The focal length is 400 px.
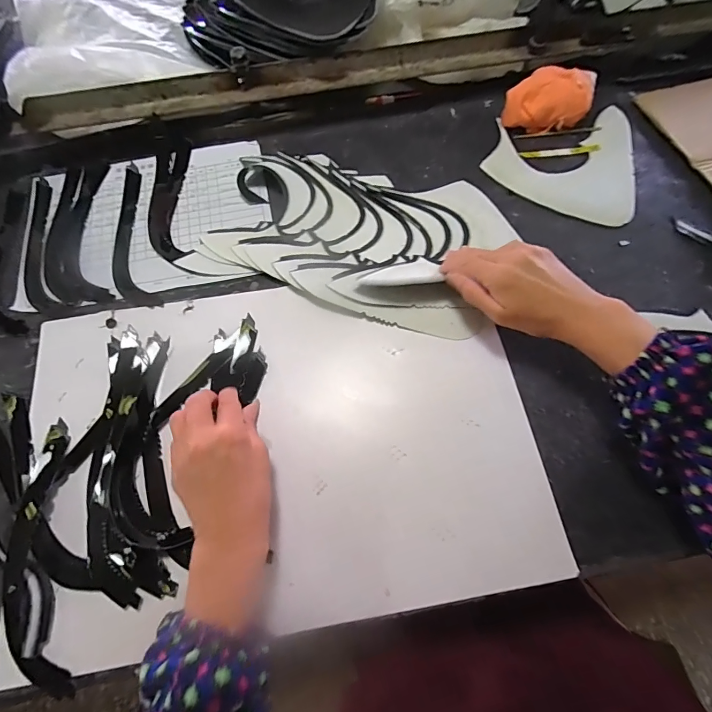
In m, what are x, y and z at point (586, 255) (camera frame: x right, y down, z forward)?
(0.253, -0.110, 0.434)

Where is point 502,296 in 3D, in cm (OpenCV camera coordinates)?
(12.7, -5.1, 34.6)

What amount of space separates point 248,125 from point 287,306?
29.8 cm

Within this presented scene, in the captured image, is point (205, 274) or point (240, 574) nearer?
point (240, 574)

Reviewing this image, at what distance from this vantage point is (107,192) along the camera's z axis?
1.635 feet

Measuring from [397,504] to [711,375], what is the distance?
25.5 cm

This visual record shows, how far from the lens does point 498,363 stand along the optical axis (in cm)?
39.0

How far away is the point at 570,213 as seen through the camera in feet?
1.52

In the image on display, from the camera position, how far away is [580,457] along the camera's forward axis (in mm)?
357

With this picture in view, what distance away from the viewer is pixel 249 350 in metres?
0.41

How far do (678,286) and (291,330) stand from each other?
408mm

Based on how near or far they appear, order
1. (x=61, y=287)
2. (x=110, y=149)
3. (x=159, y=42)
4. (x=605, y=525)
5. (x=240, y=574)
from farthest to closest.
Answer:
1. (x=159, y=42)
2. (x=110, y=149)
3. (x=61, y=287)
4. (x=605, y=525)
5. (x=240, y=574)

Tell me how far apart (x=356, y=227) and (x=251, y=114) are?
0.812 feet

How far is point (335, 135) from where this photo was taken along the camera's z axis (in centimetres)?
53.2

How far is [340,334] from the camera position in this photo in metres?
0.41

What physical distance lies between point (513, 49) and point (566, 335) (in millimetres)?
429

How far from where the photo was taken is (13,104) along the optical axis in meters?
0.45

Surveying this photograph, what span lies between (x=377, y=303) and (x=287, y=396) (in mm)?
132

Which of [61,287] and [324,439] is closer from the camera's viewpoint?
[324,439]

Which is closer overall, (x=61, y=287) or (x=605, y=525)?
(x=605, y=525)

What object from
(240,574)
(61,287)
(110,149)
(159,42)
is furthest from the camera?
(159,42)

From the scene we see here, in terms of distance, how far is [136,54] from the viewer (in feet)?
1.64

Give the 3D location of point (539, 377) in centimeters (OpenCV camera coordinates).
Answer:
(17.8, 2.0, 38.5)
